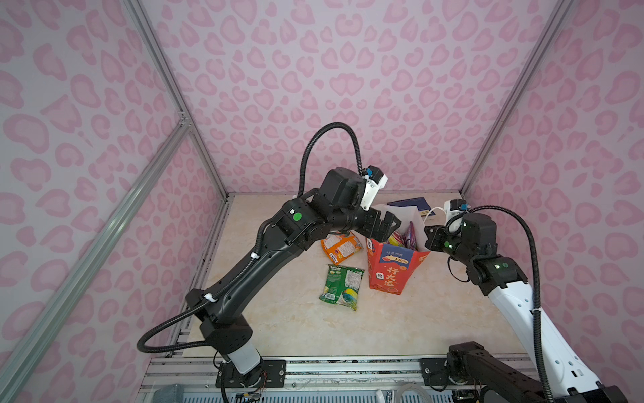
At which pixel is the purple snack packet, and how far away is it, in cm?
(410, 240), 84.3 cm
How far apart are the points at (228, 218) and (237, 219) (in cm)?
4.4
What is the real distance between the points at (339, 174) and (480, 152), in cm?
92.7
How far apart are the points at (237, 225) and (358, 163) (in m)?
0.780
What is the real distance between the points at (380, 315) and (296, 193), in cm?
68.9
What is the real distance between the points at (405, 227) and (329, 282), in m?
0.341
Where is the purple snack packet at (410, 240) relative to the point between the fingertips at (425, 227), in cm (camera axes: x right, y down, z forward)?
-2.3, 4.6, 7.8
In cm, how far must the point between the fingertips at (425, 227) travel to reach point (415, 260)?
10.4
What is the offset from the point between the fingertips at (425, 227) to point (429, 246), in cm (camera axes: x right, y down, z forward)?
-2.7, 4.4, -9.8
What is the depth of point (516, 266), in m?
0.510
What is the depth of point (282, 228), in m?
0.427
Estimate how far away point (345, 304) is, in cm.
86.1
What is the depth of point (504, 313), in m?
0.491
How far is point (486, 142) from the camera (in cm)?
105.0
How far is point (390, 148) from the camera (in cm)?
108.3
